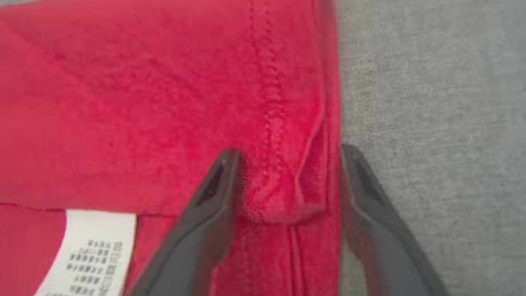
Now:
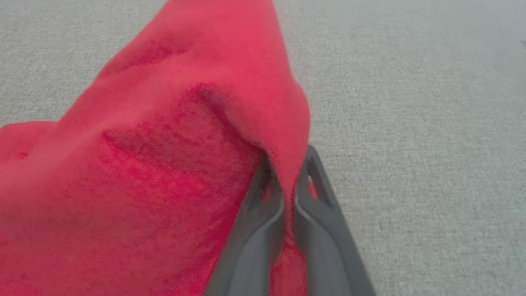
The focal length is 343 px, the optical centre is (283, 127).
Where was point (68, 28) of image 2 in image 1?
out of view
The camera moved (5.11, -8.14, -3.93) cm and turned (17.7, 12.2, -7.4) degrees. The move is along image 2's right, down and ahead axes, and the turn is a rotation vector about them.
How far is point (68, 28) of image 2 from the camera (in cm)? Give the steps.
In image 1: out of view, so can't triangulate
Depth by eye ≈ 30.7 cm
